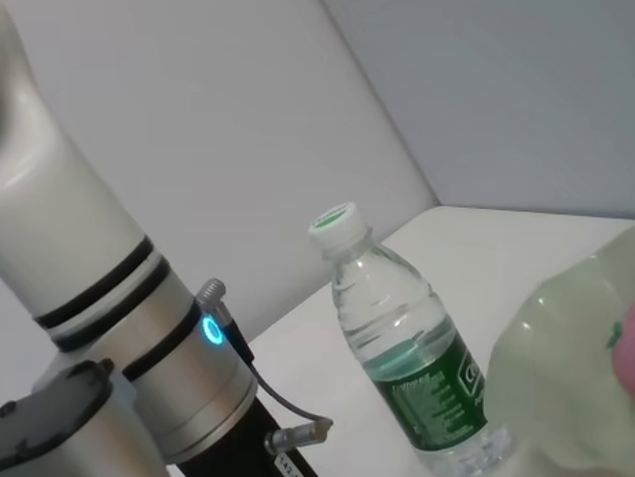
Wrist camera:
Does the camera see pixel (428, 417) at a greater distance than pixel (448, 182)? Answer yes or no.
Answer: No.
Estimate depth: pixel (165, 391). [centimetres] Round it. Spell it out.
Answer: Thirty-five centimetres.
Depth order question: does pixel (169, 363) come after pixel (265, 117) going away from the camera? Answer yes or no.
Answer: No.
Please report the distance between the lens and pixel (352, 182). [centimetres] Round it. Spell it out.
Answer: Ninety-three centimetres.
